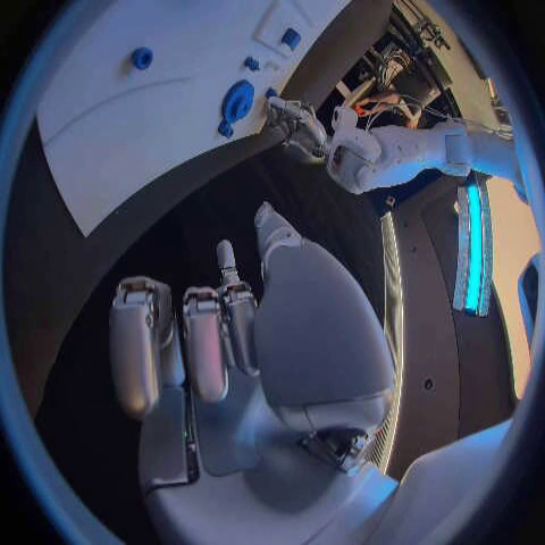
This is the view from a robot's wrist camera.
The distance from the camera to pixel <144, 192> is 6.8 in.
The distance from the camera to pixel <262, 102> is 9.3 in.
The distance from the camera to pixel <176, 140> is 6.0 in.
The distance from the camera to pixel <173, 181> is 8.7 in.
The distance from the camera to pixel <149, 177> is 6.1 in.
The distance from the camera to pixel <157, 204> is 8.6 in.
